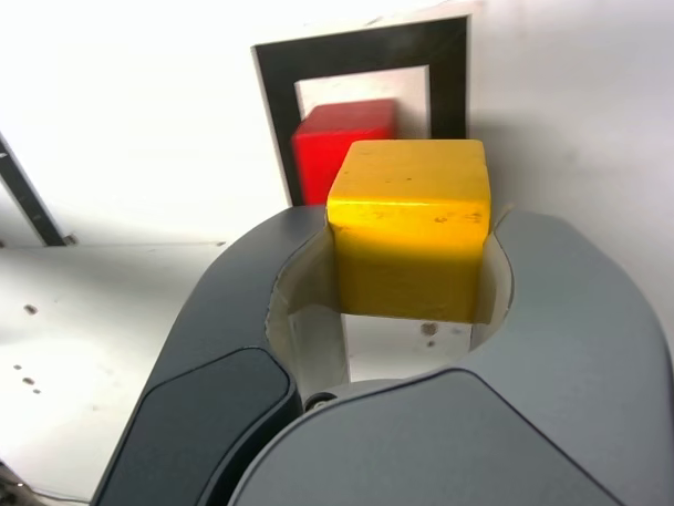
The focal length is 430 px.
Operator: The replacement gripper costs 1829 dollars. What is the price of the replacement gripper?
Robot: The replacement gripper costs 1829 dollars.
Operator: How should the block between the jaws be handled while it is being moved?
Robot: Grip its sides firmly and keep it level.
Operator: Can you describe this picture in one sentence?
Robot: A grey gripper holds a yellow block above a white surface, with a red block and a black square outline behind it.
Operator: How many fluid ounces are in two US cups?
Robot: Two US cups hold 16 US fluid ounces.
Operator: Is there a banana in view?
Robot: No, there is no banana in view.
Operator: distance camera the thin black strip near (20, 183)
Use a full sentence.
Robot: The z-distance from the camera to the thin black strip near (20, 183) is 275 mm.
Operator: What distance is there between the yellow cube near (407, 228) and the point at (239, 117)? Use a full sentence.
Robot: distance from the yellow cube near (407, 228) to the point at (239, 117) is roughly 150 mm
